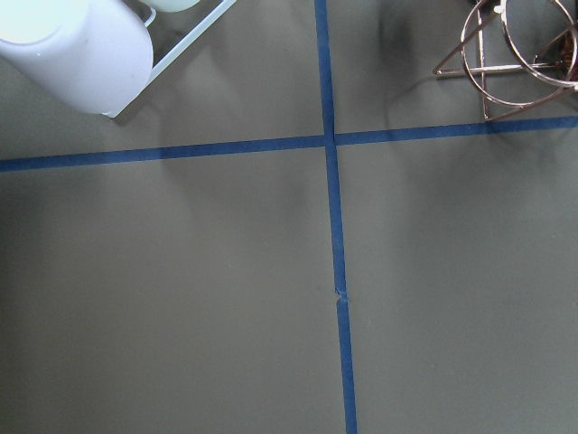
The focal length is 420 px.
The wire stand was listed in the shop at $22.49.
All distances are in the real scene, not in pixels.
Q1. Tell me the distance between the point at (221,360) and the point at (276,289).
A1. 7.9 centimeters

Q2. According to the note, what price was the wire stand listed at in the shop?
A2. The wire stand was listed at $22.49.

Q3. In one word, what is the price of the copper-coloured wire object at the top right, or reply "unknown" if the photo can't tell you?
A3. Unknown

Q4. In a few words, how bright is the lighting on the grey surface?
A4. Fairly dim, with soft shadows

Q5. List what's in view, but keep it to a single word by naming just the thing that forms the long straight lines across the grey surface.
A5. Tape

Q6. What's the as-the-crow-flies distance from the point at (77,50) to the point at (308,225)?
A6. 21.5 centimeters

